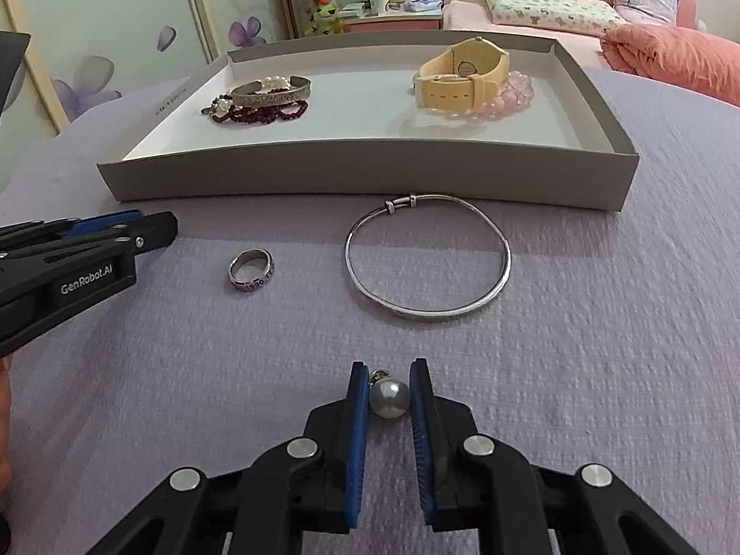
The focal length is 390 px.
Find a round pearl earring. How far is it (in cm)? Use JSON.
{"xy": [388, 393], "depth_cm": 11.7}
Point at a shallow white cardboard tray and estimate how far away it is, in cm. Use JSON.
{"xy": [565, 163], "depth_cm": 15.5}
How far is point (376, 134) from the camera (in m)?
0.233
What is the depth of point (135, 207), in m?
0.219
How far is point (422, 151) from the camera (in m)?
0.165
